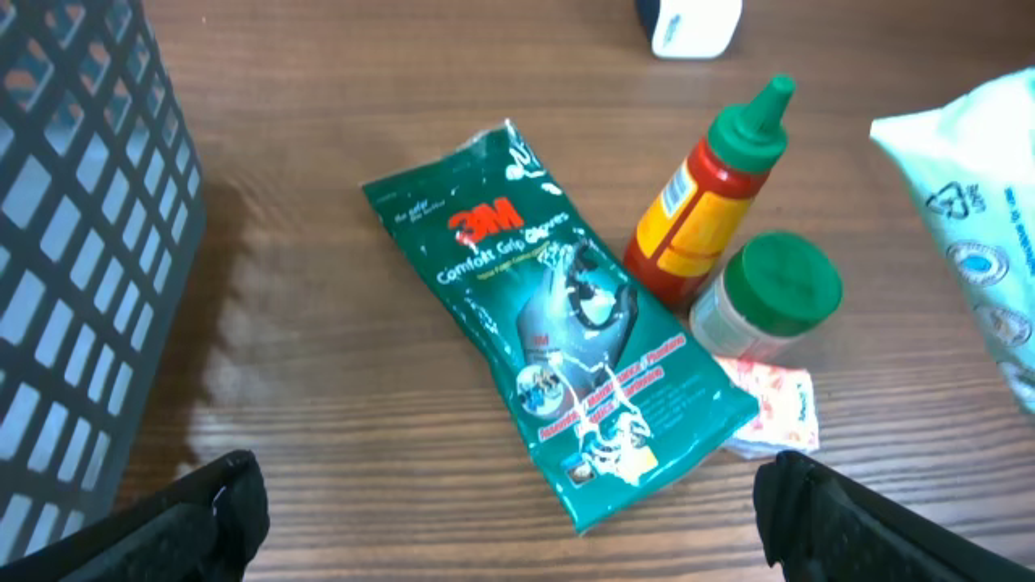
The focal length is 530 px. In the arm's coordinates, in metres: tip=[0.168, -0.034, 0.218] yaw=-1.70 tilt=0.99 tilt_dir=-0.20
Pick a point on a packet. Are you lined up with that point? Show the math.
Packet: at (573, 332)
Spot straight below the gripper: (466, 560)
Error right in the picture ≈ 0.062 m
Error up in the picture ≈ 0.136 m
Picture right, in the arm's axes = (cos(yaw), sin(yaw)) = (cos(-1.70), sin(-1.70)) = (-0.129, -0.992)
Picture up, in the arm's axes = (-sin(yaw), cos(yaw)) = (0.992, -0.129)
Move = error right × picture right + error up × picture up = 0.062 × (-0.129, -0.992) + 0.136 × (0.992, -0.129) = (0.127, -0.079) m
New position = tip + move = (0.168, -0.034) + (0.127, -0.079) = (0.295, -0.113) m
Length of the move = √(0.127² + (-0.079)²) = 0.150 m
Lined up (within 0.02 m)? 0.150 ≥ 0.02, so no
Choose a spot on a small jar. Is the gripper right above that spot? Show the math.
Small jar: at (770, 298)
Spot straight below the gripper: (466, 560)
Error right in the picture ≈ 0.168 m
Error up in the picture ≈ 0.136 m
Picture right, in the arm's axes = (cos(yaw), sin(yaw)) = (cos(-1.70), sin(-1.70)) = (-0.129, -0.992)
Picture up, in the arm's axes = (-sin(yaw), cos(yaw)) = (0.992, -0.129)
Move = error right × picture right + error up × picture up = 0.168 × (-0.129, -0.992) + 0.136 × (0.992, -0.129) = (0.113, -0.184) m
New position = tip + move = (0.168, -0.034) + (0.113, -0.184) = (0.281, -0.218) m
Length of the move = √(0.113² + (-0.184)²) = 0.216 m
Lined up (within 0.02 m)? 0.216 ≥ 0.02, so no
